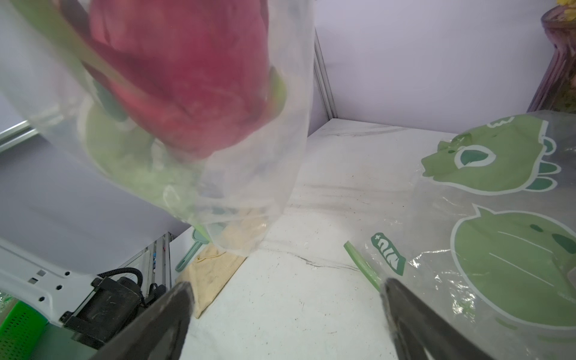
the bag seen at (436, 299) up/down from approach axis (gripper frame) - 11.7 cm down.
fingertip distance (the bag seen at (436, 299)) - 21.2 cm.
